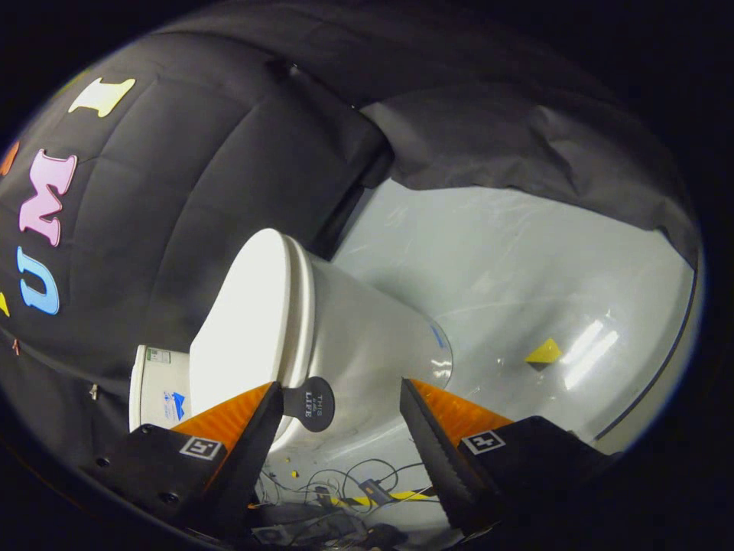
### Guess how far the glossy grey floor near (519, 259) is from the lens. Give it in inches. Round it.
It's about 21 in away.

### Guess how far the white tank near (155, 387) is from the lens. Give it in inches. Round it.
It's about 14 in away.

### Guess how far pixel (436, 239) is from the lens. Give it in inches. Round it.
It's about 29 in away.

### Guess how far pixel (177, 210) is from the lens. Give it in inches. Round it.
It's about 24 in away.

### Guess how far pixel (439, 106) is from the lens. Give it in inches. Round it.
It's about 22 in away.

### Guess how far pixel (316, 240) is from the lens. Give it in inches. Round it.
It's about 41 in away.

### If I drew a straight line from pixel (177, 210) to pixel (439, 106), how long would it be (inches)? Round it.
It's about 36 in.

